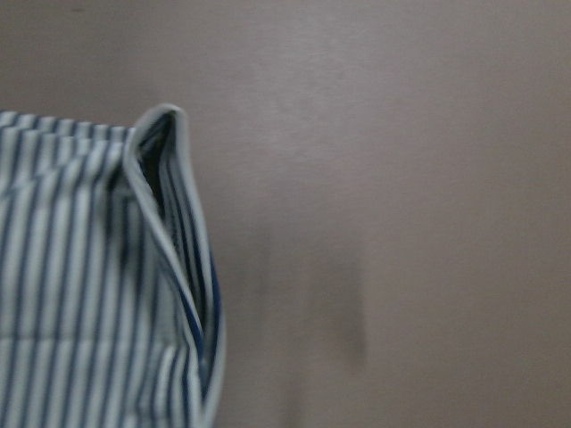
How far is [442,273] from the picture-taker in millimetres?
204

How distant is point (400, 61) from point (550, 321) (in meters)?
0.162

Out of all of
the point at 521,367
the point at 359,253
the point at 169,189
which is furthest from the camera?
the point at 521,367

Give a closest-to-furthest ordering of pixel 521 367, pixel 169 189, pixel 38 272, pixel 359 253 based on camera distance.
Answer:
1. pixel 38 272
2. pixel 169 189
3. pixel 359 253
4. pixel 521 367

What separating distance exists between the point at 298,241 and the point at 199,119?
6.6 cm

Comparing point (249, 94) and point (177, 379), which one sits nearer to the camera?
point (177, 379)

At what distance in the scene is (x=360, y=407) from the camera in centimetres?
17.9

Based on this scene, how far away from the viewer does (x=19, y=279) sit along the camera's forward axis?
0.138 metres

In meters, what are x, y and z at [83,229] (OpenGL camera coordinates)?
(-0.073, -0.006, -0.147)

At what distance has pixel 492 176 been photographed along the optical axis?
22.4 cm

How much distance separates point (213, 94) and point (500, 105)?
163 mm

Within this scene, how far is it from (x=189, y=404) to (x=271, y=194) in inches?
3.42

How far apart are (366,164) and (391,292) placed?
0.201 feet

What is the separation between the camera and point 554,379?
0.219m

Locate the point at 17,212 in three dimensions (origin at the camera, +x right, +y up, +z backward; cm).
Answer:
(-9.2, 0.0, -14.1)

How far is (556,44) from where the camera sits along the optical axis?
0.256 metres

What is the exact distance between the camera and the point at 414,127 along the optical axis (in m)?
0.210

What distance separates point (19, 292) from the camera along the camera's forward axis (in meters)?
0.137

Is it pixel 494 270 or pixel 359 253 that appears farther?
pixel 494 270

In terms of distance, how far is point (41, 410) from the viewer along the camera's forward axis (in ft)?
0.442

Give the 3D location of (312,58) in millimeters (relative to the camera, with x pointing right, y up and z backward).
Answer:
(12, 73, -194)

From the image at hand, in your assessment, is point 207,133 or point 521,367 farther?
point 521,367

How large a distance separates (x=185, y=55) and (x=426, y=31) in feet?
0.431
